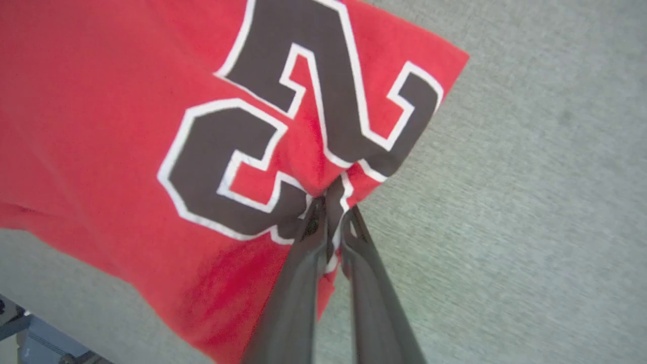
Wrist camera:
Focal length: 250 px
Along the camera's viewing axis, the spot at pixel 332,79 is 99 mm out.
The camera sees the spot at pixel 367,38 at a depth of 97 mm.
The range from the camera to the spot at pixel 423,279 is 109 mm.
Of the spot at pixel 371,311 and the spot at pixel 446,215, the shallower in depth is the spot at pixel 371,311.
In this image, the depth of the spot at pixel 516,162 is roughly 104 mm.
The camera sees the spot at pixel 546,140 at a depth of 103 mm.
Taking depth into account, the spot at pixel 423,279 and the spot at pixel 516,162 are 64 mm apart.
